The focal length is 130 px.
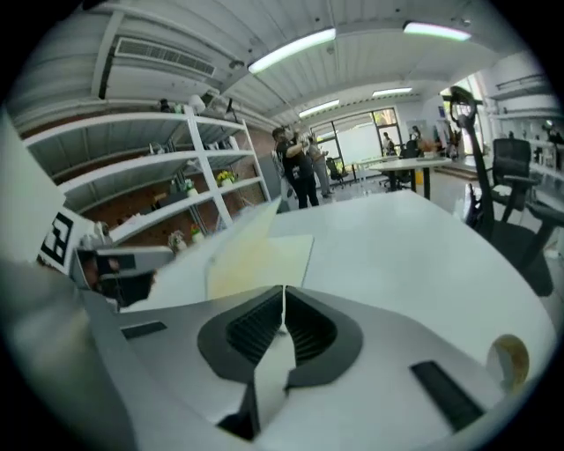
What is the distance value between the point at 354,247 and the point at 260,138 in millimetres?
4344

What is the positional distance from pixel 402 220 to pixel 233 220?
66.54 inches

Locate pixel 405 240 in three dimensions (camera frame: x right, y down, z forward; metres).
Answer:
(0.209, 0.032, 0.179)

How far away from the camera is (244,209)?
207.6 centimetres

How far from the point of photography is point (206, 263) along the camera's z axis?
34.5 cm

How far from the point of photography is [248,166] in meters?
2.773

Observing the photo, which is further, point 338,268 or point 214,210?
point 214,210

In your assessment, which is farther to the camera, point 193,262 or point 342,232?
point 193,262

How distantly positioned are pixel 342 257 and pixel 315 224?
17.0cm

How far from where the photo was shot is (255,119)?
2.804 metres

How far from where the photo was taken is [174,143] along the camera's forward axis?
4.259 ft

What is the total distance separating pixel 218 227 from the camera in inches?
57.10

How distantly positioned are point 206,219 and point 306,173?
1601 millimetres

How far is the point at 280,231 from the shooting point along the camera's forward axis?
40.6cm

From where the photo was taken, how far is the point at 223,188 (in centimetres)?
136.0

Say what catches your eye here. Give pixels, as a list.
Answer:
- cream page (263, 260)

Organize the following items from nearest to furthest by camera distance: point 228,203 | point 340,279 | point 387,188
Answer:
point 340,279
point 228,203
point 387,188

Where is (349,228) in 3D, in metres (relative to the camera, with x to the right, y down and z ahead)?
(0.149, 0.015, 0.284)
